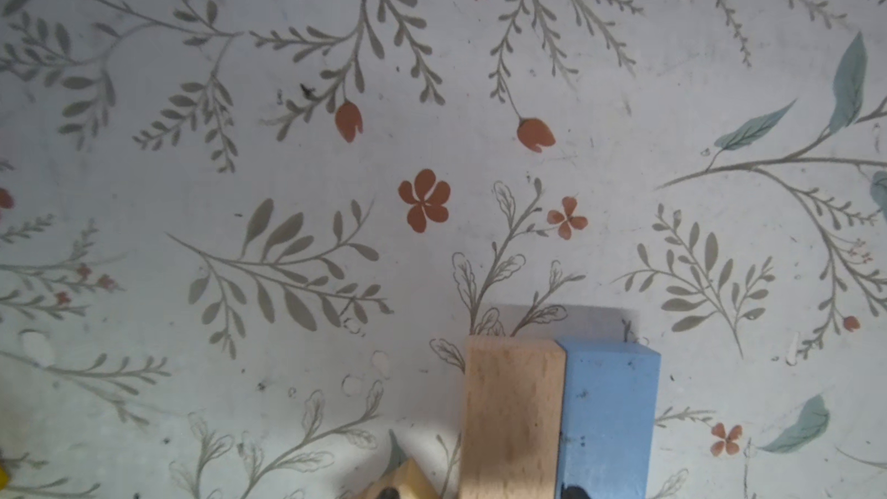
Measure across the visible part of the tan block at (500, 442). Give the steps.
Actual size: about 2.9 cm
Endpoints: (462, 440), (558, 446)
Apparent size = sqrt((558 - 462)^2 + (446 - 440)^2) = 96 px
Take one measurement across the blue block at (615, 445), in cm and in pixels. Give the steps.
Actual size: about 2.9 cm
Endpoints: (560, 441), (650, 449)
Apparent size = sqrt((650 - 560)^2 + (449 - 441)^2) = 90 px
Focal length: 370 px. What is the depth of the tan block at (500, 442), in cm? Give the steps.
Depth = focal length * actual size / apparent size = 370 * 2.9 / 96 = 11.2 cm
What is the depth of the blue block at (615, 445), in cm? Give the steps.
Depth = focal length * actual size / apparent size = 370 * 2.9 / 90 = 11.9 cm
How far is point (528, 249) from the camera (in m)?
0.120
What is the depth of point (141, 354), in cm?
11.6
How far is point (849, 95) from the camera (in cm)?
12.2
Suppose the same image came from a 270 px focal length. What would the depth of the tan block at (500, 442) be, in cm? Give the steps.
Depth = focal length * actual size / apparent size = 270 * 2.9 / 96 = 8.2 cm
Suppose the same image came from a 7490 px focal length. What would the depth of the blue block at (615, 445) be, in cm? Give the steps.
Depth = focal length * actual size / apparent size = 7490 * 2.9 / 90 = 241.3 cm
